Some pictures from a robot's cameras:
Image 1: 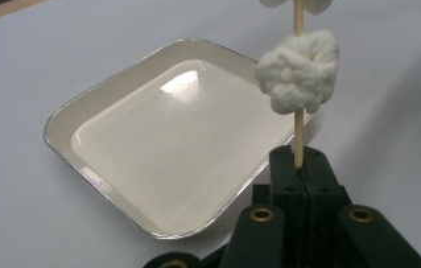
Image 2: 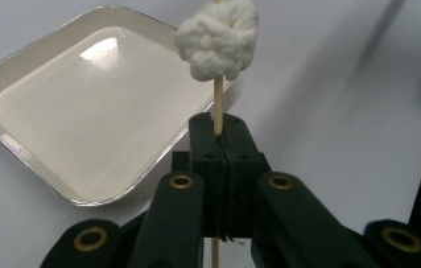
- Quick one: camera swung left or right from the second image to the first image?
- Left.
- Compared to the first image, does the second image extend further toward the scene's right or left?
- Right.
